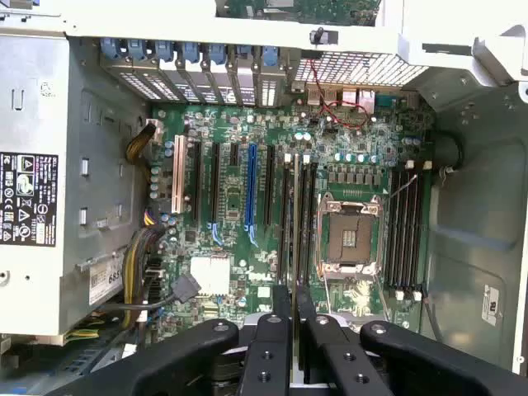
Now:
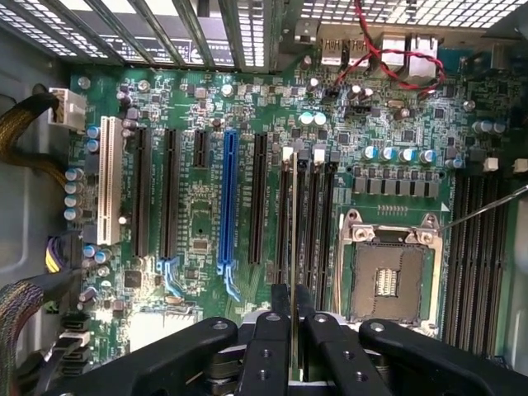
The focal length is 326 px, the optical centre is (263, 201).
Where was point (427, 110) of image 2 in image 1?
[374, 130]
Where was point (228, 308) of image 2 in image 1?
[250, 255]
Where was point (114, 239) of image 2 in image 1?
[181, 210]
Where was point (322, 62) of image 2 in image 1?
[308, 103]
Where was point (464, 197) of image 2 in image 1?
[397, 185]
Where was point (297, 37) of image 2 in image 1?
[293, 89]
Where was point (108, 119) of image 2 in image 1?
[179, 137]
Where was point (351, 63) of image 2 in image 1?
[325, 104]
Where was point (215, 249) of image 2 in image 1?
[242, 217]
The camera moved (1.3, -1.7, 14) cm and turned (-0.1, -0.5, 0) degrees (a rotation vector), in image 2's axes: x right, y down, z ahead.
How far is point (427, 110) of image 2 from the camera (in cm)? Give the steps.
Match in image 1: (374, 130)
Lens distortion: small
Corrected for the turn = (374, 130) rotated by (0.1, 0.5, 0) degrees = (377, 129)
Parallax in x = 377 − 427 = -50 px
Pixels from centre = 377 − 263 = 114 px
Depth = (focal length × move right − pixels from centre × move ahead) / parallax = (326 × 1.3 − 114 × 14) / (-50) = (423.8 − 1596) / (-50) = -1172.2 / (-50) = 23.4 cm
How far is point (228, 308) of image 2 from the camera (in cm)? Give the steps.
Match in image 1: (250, 255)
Lens distortion: small
Corrected for the turn = (250, 255) rotated by (0.1, 0.5, 0) degrees = (253, 254)
Parallax in y = 254 − 308 = -54 px
Pixels from centre = 254 − 201 = 53 px
Depth = (focal length × move down − pixels from centre × move ahead) / parallax = (326 × (-1.7) − 53 × 14) / (-54) = (-554.2 − 742) / (-54) = -1296.2 / (-54) = 24.0 cm
